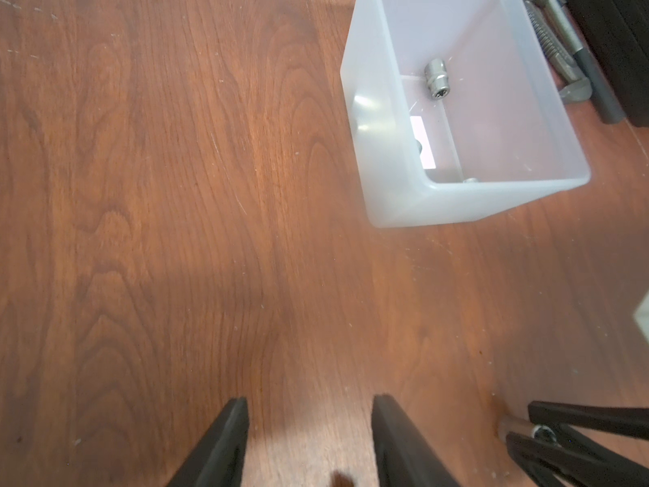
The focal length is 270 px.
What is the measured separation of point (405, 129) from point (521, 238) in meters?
0.17

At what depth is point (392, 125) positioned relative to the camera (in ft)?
0.48

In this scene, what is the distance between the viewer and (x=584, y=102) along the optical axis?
0.30 m

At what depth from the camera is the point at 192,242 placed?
16.1cm

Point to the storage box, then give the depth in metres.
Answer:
[401, 193], 0.146 metres

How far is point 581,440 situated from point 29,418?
28.5 cm

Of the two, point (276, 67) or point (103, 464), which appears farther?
point (276, 67)

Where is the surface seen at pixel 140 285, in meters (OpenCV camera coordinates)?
(-0.103, 0.022, 0.148)

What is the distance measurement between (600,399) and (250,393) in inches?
10.12

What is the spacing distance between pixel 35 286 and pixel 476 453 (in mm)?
270

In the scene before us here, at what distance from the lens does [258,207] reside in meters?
0.18

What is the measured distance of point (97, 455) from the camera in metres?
0.12

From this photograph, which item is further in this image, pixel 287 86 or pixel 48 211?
pixel 287 86

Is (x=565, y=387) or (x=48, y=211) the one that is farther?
(x=565, y=387)

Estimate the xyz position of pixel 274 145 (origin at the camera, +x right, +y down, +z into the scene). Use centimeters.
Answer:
(-3.6, -6.5, 19.3)

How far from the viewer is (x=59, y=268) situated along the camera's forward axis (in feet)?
0.46

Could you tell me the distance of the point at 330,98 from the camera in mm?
217

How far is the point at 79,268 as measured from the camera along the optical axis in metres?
0.14
